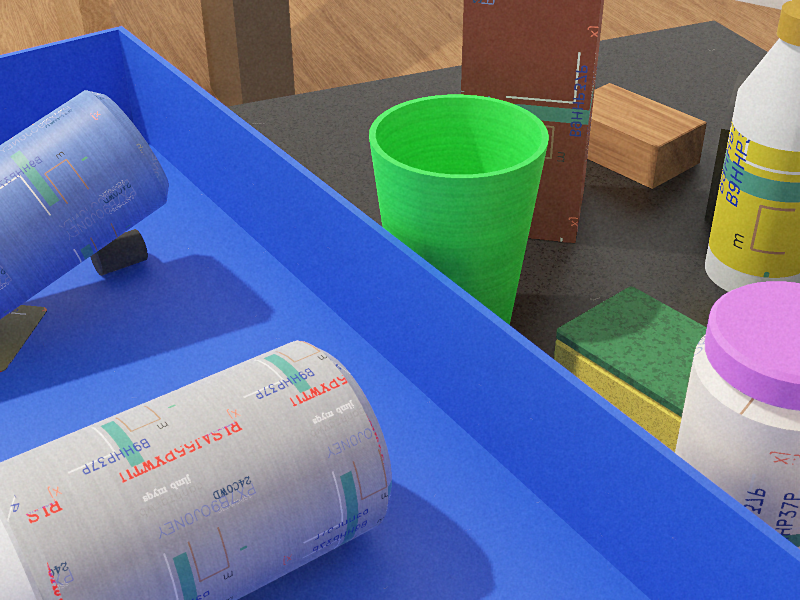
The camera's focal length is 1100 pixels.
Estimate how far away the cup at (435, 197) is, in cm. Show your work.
True span ≈ 7.4 cm
Endpoints: (376, 185), (531, 218)
Apparent span = √((531 − 376)² + (218 − 185)²) = 158 px
Distance from the camera = focal length × true span / apparent span = 1100 × 7.4 / 158 = 51.5 cm
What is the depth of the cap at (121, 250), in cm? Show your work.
True span ≈ 3.0 cm
Endpoints: (93, 262), (144, 242)
Apparent span = √((144 − 93)² + (262 − 242)²) = 55 px
Distance from the camera = focal length × true span / apparent span = 1100 × 3.0 / 55 = 60.0 cm
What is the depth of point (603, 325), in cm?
51.9
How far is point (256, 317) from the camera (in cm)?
57.7
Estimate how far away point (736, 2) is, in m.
2.638
